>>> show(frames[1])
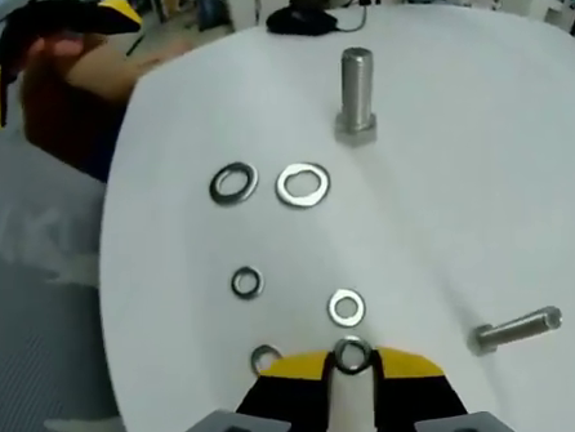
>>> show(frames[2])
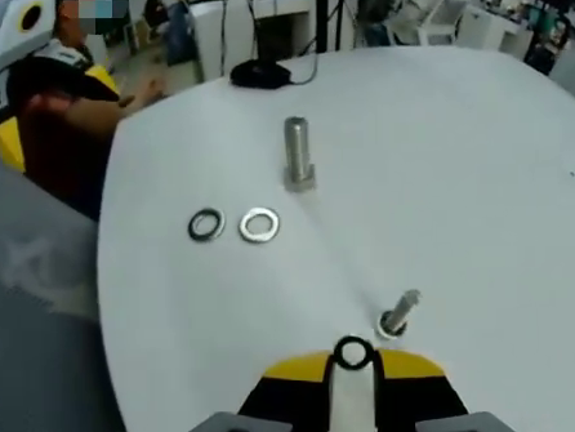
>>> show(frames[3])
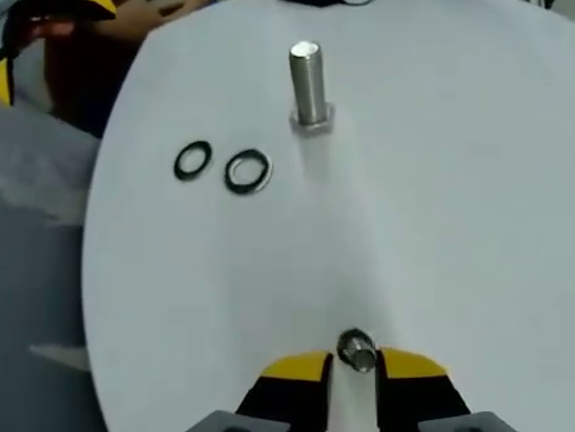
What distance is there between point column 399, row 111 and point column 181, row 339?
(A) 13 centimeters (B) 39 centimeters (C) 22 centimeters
(C)

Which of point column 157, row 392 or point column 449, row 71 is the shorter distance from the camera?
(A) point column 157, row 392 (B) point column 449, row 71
(A)

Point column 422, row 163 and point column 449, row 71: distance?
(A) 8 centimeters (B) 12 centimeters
(B)

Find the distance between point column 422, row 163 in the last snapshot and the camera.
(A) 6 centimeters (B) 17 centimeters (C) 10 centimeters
(B)

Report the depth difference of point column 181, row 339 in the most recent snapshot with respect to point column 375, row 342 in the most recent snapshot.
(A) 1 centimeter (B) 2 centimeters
(B)

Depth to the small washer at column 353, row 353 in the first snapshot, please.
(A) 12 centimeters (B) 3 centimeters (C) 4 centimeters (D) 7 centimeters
(A)

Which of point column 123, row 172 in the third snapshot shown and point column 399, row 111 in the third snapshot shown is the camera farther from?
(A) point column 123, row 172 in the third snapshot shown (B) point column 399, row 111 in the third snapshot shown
(A)

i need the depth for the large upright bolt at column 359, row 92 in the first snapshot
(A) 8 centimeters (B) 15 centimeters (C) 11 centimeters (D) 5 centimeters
(B)

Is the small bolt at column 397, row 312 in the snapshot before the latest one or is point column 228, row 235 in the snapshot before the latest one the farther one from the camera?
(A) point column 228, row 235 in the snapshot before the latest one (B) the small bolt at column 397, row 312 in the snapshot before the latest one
(A)

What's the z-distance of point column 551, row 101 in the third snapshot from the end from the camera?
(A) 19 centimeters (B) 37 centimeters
(A)

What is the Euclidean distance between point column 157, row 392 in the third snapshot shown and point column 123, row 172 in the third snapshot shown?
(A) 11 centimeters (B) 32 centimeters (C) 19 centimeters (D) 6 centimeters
(C)

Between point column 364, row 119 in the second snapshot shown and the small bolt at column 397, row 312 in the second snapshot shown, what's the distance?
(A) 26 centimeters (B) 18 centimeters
(A)

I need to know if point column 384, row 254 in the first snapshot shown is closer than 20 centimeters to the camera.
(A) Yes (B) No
(A)

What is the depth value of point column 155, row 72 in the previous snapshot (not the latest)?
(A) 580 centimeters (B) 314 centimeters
(B)

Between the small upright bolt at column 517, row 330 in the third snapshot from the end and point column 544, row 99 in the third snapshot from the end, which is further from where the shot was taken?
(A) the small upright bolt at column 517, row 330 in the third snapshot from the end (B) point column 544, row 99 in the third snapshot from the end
(B)

